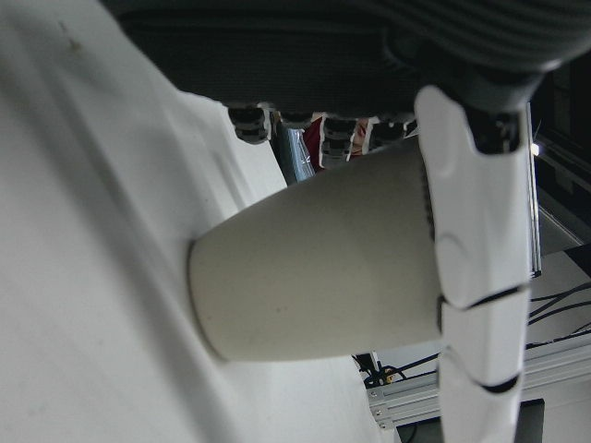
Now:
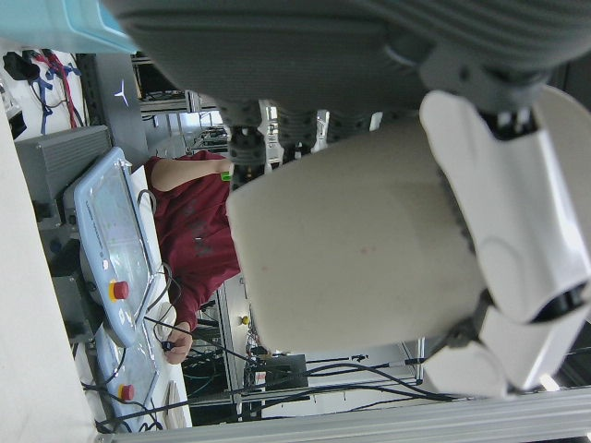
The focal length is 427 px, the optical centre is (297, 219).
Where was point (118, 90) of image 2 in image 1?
hidden
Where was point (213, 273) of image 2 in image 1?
hidden
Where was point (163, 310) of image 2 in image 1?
hidden
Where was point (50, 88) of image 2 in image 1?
hidden
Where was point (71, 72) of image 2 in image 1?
hidden
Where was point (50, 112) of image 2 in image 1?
hidden
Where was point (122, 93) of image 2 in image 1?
hidden
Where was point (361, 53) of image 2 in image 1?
on the gripper
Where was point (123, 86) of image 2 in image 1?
hidden
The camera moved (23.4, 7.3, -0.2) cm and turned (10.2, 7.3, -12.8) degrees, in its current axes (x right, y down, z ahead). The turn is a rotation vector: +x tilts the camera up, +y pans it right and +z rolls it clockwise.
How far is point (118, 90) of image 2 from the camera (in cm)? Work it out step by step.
In image 1: hidden, so can't triangulate
Depth by eye ≈ 95.1 cm
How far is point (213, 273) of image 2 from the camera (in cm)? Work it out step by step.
In image 1: hidden, so can't triangulate
Depth by eye ≈ 159.1 cm
